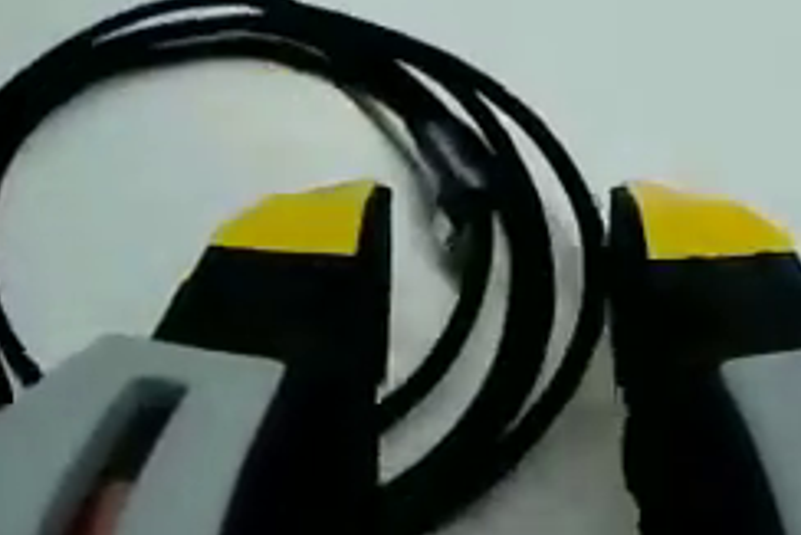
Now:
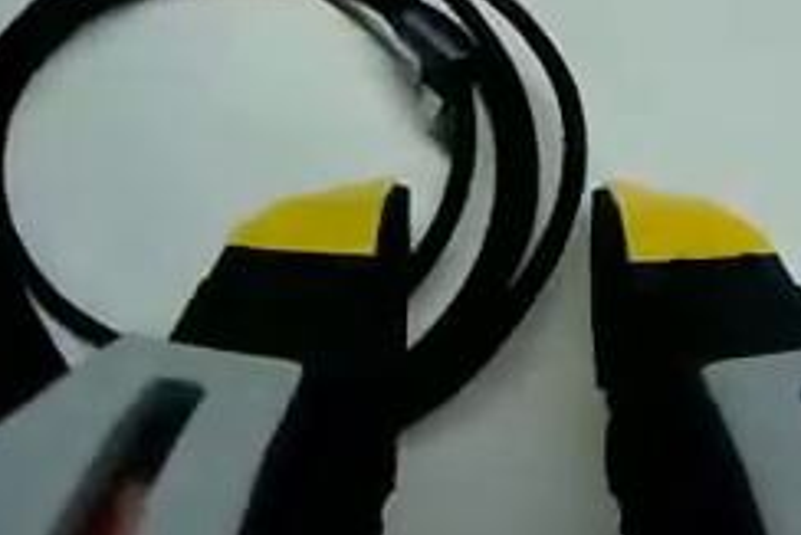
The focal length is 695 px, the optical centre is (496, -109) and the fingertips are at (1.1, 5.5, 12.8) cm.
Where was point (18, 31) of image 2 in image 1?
[31, 77]
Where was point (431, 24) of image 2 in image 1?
[455, 142]
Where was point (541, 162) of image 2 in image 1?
[557, 305]
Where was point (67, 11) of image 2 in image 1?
[79, 69]
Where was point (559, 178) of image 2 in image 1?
[575, 322]
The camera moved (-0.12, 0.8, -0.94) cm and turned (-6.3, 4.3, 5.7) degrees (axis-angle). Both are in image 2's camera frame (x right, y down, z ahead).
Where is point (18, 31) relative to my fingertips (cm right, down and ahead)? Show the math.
In image 1: (31, 77)
Lens distortion: too large to triangulate
Depth by eye: about 16.5 cm
Right of the camera: about -14.0 cm
Down from the camera: about 4.1 cm
From the fingertips = (right, down, depth) - fingertips = (-14.0, 4.1, 16.5) - (1.1, 5.5, 12.8) = (-15.1, -1.4, 3.7) cm
Between the fingers? no
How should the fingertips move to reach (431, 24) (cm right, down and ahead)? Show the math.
In image 1: (455, 142)
Lens distortion: too large to triangulate
Depth by eye: about 16.0 cm
Right of the camera = (x - centre x) * depth / focal length = (431 - 496) * 16.0 / 695 = -1.5 cm
Down from the camera = (y - centre y) * depth / focal length = (24 - (-109)) * 16.0 / 695 = 3.1 cm
From the fingertips = (right, down, depth) - fingertips = (-1.5, 3.1, 16.0) - (1.1, 5.5, 12.8) = (-2.6, -2.4, 3.2) cm
Between the fingers? no
